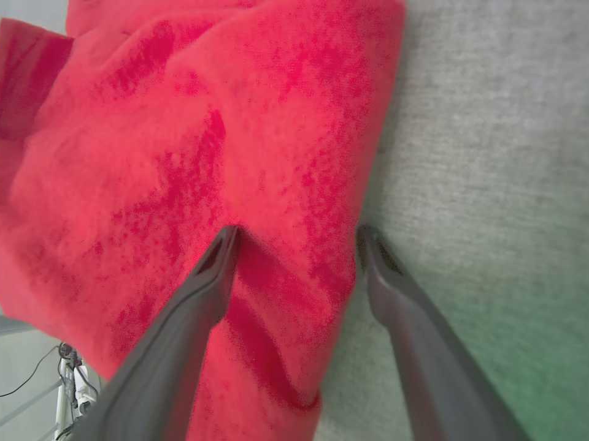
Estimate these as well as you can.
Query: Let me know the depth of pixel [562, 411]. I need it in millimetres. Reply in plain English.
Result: Pixel [562, 411] appears at a camera distance of 73 millimetres.
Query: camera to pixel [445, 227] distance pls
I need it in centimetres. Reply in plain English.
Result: Pixel [445, 227] sits 8.7 centimetres from the camera.
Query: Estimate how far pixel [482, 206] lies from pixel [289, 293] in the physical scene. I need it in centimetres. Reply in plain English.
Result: The segment joining pixel [289, 293] and pixel [482, 206] has a length of 6.5 centimetres.
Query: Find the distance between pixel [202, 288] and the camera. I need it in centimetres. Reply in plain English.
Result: Pixel [202, 288] lies at roughly 7.9 centimetres from the camera.
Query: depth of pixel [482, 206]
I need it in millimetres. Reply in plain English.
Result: Measured from the camera, pixel [482, 206] is 82 millimetres away.
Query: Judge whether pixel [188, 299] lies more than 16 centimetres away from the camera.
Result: No.
